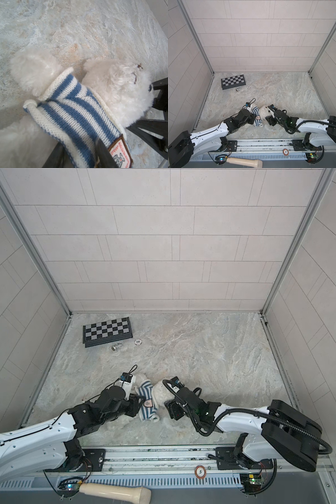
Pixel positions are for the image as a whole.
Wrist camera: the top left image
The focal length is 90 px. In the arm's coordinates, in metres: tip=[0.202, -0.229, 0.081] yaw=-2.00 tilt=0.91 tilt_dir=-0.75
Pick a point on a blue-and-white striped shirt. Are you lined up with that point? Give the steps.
Blue-and-white striped shirt: at (73, 116)
Spot straight below the gripper: (78, 144)
Offset right in the picture ~ -0.009 m
Offset up in the picture ~ 0.024 m
Picture right, in the arm's axes = (cos(yaw), sin(yaw)) = (cos(-2.00), sin(-2.00)) = (-0.416, -0.909)
Picture up, in the arm's axes = (-sin(yaw), cos(yaw)) = (0.909, -0.416)
Move = offset right * picture right + offset up * picture up = -0.009 * (-0.416, -0.909) + 0.024 * (0.909, -0.416) = (0.026, -0.002) m
Target = tip + move = (0.202, -0.229) + (0.026, -0.002) = (0.228, -0.231) m
Length of the move = sqrt(0.026**2 + (-0.002)**2) = 0.026 m
Lined up (within 0.02 m)? 0.026 >= 0.02, so no
